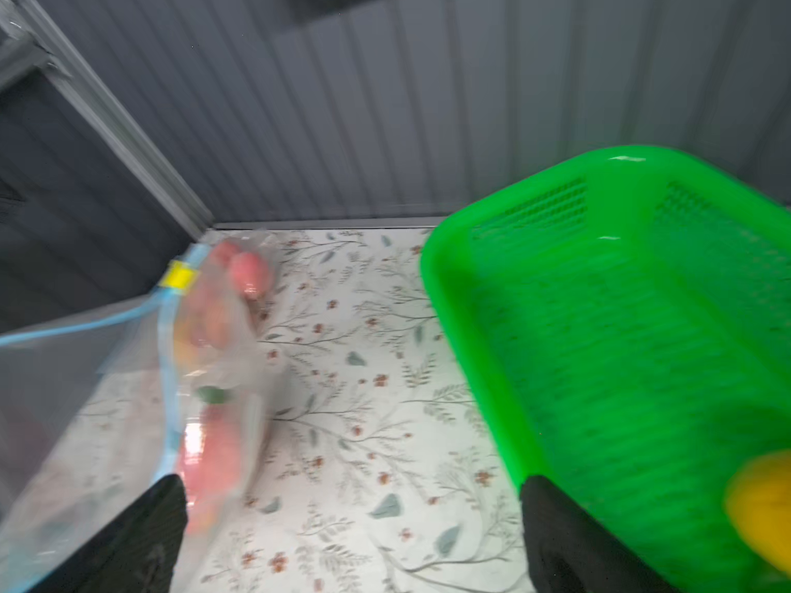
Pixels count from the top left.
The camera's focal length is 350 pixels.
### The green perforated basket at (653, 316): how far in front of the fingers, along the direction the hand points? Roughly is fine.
24 cm

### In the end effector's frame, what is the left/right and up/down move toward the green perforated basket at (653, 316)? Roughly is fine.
right: 29 cm and down: 8 cm

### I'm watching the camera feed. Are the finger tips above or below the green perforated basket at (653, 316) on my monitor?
below

